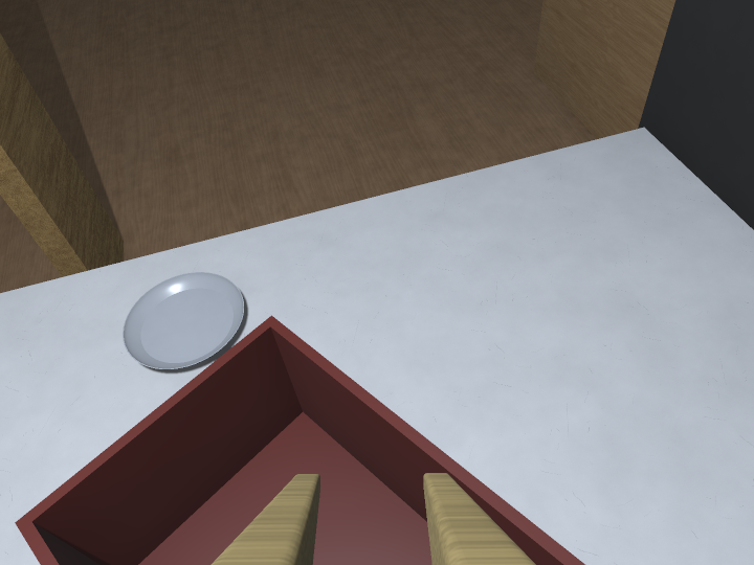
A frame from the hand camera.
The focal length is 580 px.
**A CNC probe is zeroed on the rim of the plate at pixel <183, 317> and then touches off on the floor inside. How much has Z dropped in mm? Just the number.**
12

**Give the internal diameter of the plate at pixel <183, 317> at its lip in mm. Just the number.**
141

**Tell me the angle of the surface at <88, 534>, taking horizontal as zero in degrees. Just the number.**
90

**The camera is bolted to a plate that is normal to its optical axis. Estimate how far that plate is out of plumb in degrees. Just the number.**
49

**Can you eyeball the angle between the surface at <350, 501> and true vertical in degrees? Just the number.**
90

